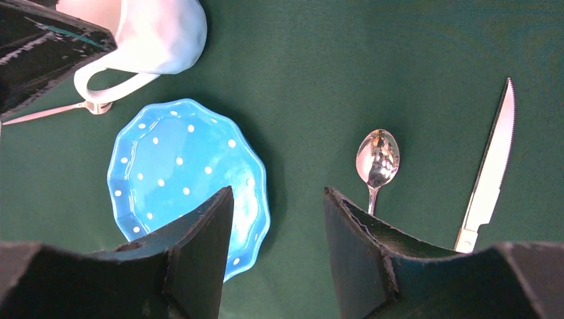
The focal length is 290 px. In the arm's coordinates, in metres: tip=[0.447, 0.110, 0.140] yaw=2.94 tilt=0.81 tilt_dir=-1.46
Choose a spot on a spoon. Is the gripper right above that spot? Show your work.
Spoon: at (378, 149)
Where the gripper would land: (319, 163)
Error right in the image ≈ 0.051 m
Error up in the image ≈ 0.016 m
Image right, in the arm's axes = (cos(yaw), sin(yaw)) = (cos(2.94), sin(2.94)) = (-0.980, 0.200)
Image up, in the arm's axes = (-sin(yaw), cos(yaw)) = (-0.200, -0.980)
Move = error right × image right + error up × image up = 0.051 × (-0.980, 0.200) + 0.016 × (-0.200, -0.980) = (-0.053, -0.005) m
New position = tip + move = (0.447, 0.110) + (-0.053, -0.005) = (0.394, 0.105) m
Distance to move = √((-0.053)² + (-0.005)²) = 0.053 m
Lined up (within 0.02 m)? 0.053 ≥ 0.02, so no
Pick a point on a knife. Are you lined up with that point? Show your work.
Knife: at (484, 195)
Where the gripper would land: (319, 163)
Error right in the image ≈ 0.134 m
Error up in the image ≈ -0.021 m
Image right, in the arm's axes = (cos(yaw), sin(yaw)) = (cos(2.94), sin(2.94)) = (-0.980, 0.200)
Image up, in the arm's axes = (-sin(yaw), cos(yaw)) = (-0.200, -0.980)
Move = error right × image right + error up × image up = 0.134 × (-0.980, 0.200) + (-0.021) × (-0.200, -0.980) = (-0.127, 0.047) m
New position = tip + move = (0.447, 0.110) + (-0.127, 0.047) = (0.320, 0.157) m
Distance to move = √((-0.127)² + 0.047²) = 0.135 m
Lined up (within 0.02 m)? 0.135 ≥ 0.02, so no
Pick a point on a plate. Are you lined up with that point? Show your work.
Plate: at (183, 155)
Where the gripper would land: (319, 163)
Error right in the image ≈ -0.144 m
Error up in the image ≈ 0.002 m
Image right, in the arm's axes = (cos(yaw), sin(yaw)) = (cos(2.94), sin(2.94)) = (-0.980, 0.200)
Image up, in the arm's axes = (-sin(yaw), cos(yaw)) = (-0.200, -0.980)
Move = error right × image right + error up × image up = -0.144 × (-0.980, 0.200) + 0.002 × (-0.200, -0.980) = (0.141, -0.031) m
New position = tip + move = (0.447, 0.110) + (0.141, -0.031) = (0.588, 0.079) m
Distance to move = √(0.141² + (-0.031)²) = 0.144 m
Lined up (within 0.02 m)? 0.144 ≥ 0.02, so no
